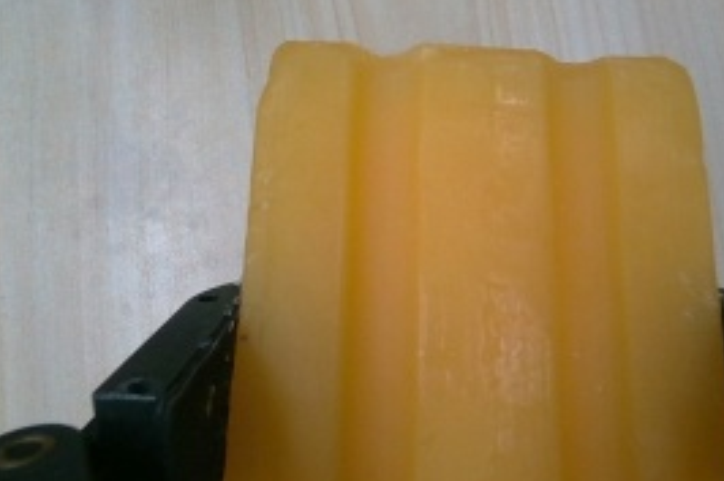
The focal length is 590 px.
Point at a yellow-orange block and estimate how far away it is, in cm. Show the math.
Pixel: (483, 441)
Opposite edges: (243, 320), (717, 320)
Size in pixels = 717 − 243 = 474 px
True size ≈ 6.5 cm
Distance from the camera = focal length × true size ÷ size in pixels = 590 × 6.5 ÷ 474 = 8.1 cm
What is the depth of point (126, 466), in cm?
6.4
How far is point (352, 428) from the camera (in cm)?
7.7
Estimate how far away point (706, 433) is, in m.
0.078
